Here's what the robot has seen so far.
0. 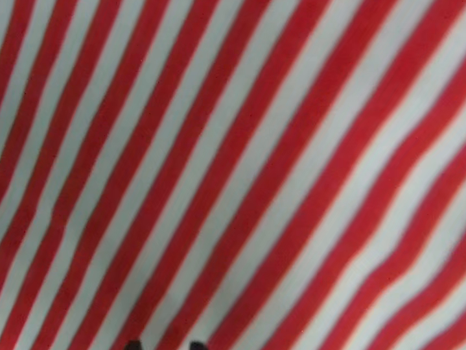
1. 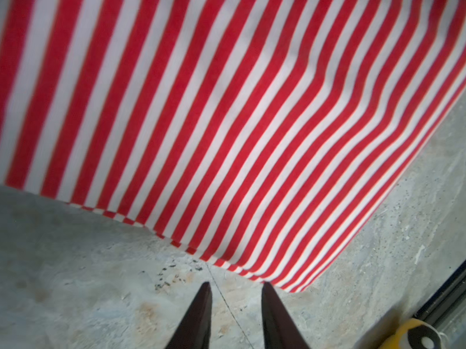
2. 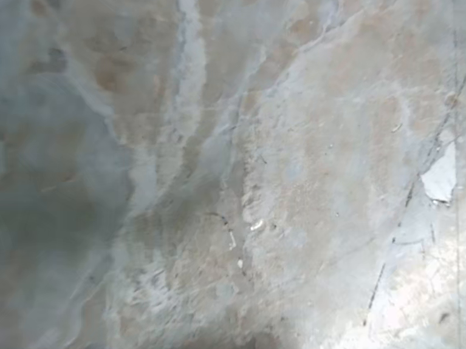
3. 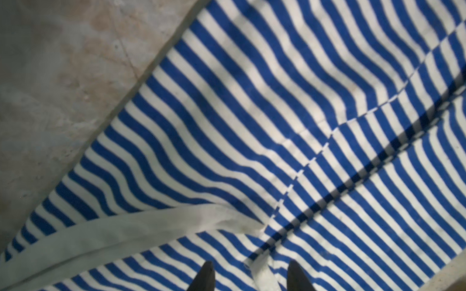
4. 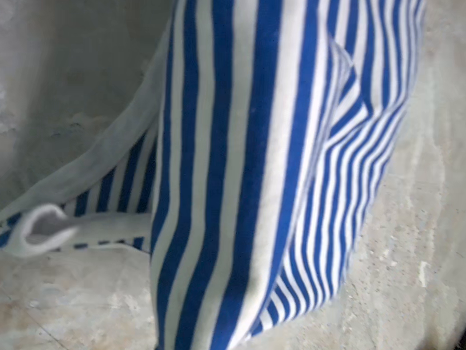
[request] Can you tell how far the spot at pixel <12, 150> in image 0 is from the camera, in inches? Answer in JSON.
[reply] {"estimate_in": 4.1}
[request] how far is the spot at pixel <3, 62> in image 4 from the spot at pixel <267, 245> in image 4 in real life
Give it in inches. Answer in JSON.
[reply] {"estimate_in": 4.9}
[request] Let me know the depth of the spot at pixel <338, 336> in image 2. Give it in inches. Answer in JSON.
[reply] {"estimate_in": 5.9}
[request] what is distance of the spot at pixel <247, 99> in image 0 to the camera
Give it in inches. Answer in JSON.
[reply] {"estimate_in": 3.6}
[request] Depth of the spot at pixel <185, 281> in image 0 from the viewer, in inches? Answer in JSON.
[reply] {"estimate_in": 4.3}
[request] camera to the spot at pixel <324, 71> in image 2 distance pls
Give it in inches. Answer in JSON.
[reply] {"estimate_in": 5.3}
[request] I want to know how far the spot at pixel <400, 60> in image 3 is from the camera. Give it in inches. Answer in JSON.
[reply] {"estimate_in": 3.7}
